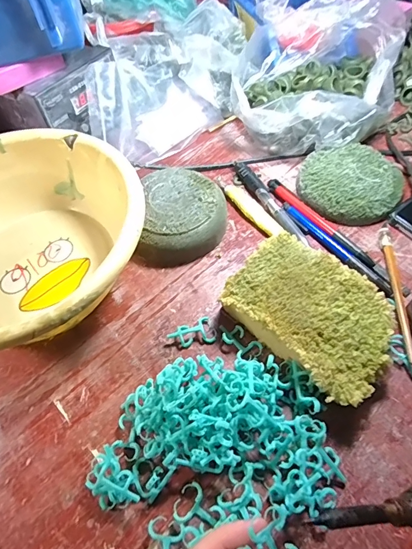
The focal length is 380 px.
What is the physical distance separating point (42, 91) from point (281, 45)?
299mm

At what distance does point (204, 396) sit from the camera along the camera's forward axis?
0.888ft

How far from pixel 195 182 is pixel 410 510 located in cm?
30.9

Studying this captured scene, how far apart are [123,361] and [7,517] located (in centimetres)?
13.1

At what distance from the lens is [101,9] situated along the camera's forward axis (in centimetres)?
50.0

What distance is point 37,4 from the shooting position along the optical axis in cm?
33.4

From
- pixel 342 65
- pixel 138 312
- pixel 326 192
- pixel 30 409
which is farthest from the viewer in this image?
pixel 342 65

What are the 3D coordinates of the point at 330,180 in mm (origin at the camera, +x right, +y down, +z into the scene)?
(129, -98, 395)

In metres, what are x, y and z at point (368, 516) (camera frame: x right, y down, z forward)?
(0.083, 0.123, 0.191)

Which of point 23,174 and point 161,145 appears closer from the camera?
point 23,174

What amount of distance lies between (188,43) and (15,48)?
7.45 inches

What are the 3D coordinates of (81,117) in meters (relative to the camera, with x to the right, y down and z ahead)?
(-0.143, -0.181, 0.434)

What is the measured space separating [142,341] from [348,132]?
316 millimetres

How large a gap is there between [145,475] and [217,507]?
5.6 cm

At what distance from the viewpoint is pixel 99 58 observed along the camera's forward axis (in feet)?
1.393

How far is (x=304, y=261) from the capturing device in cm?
32.0

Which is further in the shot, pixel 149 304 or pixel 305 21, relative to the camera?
pixel 305 21

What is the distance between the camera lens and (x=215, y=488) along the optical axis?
26.3 cm

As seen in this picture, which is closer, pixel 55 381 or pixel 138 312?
pixel 55 381

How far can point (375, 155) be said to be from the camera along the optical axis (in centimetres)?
41.4

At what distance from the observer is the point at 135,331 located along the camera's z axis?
0.332m

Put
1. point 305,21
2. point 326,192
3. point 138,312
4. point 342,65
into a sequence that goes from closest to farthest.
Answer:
1. point 138,312
2. point 326,192
3. point 305,21
4. point 342,65

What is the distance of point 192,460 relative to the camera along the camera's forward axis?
25.4 cm
